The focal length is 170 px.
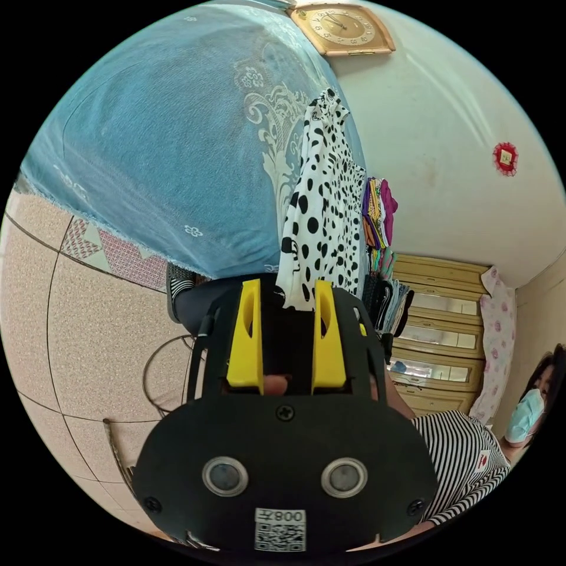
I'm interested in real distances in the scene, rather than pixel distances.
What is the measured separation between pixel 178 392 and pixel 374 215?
146.3 cm

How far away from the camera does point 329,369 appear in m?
0.066

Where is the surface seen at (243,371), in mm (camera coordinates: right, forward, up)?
(-18, 65, -36)

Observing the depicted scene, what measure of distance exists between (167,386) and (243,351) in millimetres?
901

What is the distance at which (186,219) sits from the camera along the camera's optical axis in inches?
5.67

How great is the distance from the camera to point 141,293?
0.496 m

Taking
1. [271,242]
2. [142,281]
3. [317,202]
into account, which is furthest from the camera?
[142,281]

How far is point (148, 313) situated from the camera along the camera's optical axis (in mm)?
526

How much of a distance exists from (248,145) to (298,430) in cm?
23.1

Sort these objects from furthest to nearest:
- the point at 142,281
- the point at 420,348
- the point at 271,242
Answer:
the point at 420,348 → the point at 142,281 → the point at 271,242

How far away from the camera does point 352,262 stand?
1.979 feet

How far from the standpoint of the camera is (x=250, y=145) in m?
0.143

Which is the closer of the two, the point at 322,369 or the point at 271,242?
the point at 322,369

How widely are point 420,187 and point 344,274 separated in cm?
118.2

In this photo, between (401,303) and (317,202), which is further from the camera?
(401,303)

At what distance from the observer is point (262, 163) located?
163 mm

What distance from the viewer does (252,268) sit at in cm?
28.9

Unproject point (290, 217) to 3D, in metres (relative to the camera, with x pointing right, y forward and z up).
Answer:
(0.007, 0.215, 0.096)

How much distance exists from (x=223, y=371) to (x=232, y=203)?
15.4cm

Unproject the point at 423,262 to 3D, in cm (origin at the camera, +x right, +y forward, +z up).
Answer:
(172.7, 163.8, 31.4)

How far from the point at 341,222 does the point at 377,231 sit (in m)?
0.639

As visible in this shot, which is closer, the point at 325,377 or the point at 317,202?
the point at 325,377

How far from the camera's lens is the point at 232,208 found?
0.155 m
